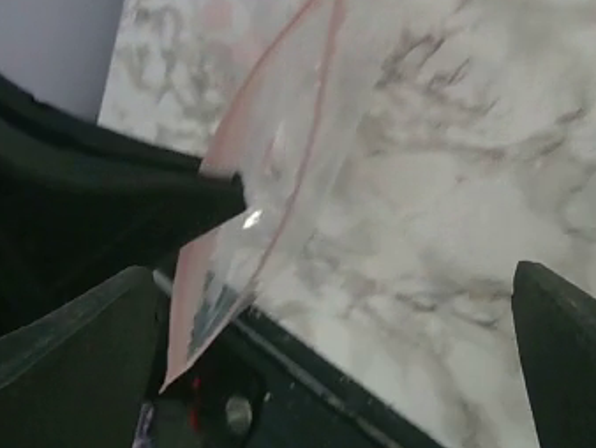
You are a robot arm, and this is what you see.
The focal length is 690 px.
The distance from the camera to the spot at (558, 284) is 11.9cm.
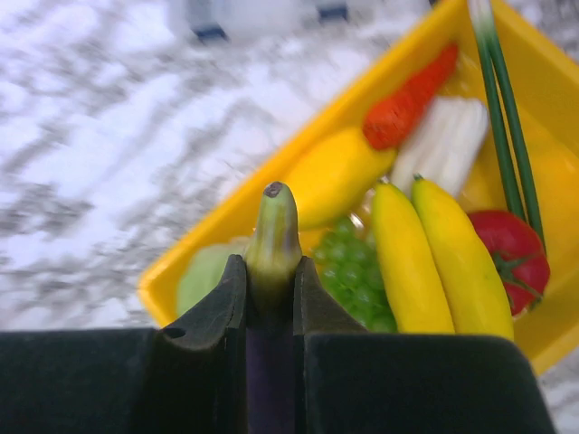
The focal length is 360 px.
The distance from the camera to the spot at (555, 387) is 29.3cm.
